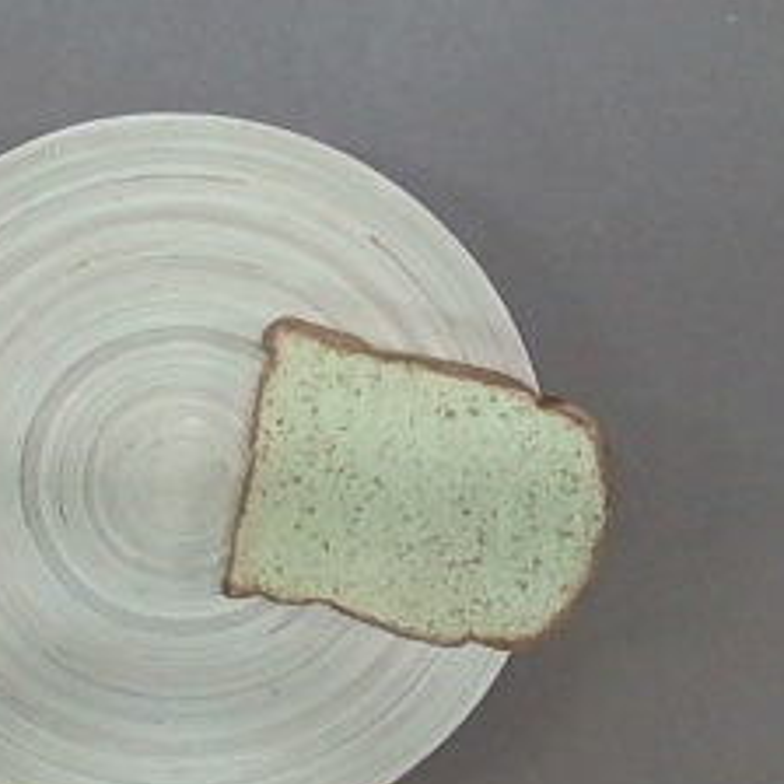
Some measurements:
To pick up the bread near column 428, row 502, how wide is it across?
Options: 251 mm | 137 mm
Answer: 137 mm
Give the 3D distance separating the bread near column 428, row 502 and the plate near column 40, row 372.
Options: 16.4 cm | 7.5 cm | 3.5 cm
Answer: 16.4 cm
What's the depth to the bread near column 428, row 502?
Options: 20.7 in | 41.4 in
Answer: 20.7 in
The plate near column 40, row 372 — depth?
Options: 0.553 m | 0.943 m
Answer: 0.553 m
